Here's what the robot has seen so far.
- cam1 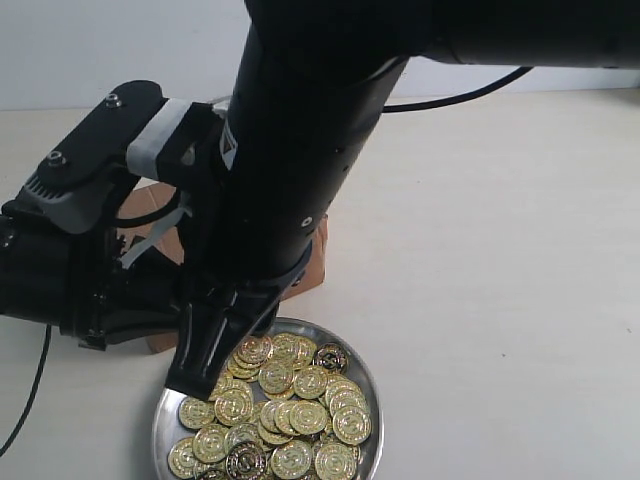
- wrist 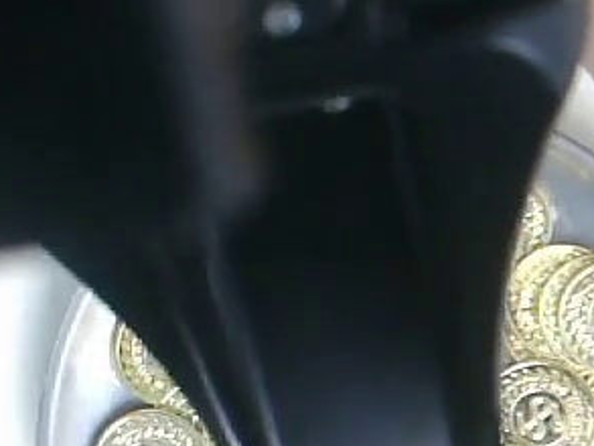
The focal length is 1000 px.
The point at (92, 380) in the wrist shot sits 29.8 cm from the camera.
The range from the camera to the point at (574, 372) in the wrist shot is 29.0 cm.
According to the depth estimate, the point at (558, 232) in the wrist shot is 29.3 cm from the camera.
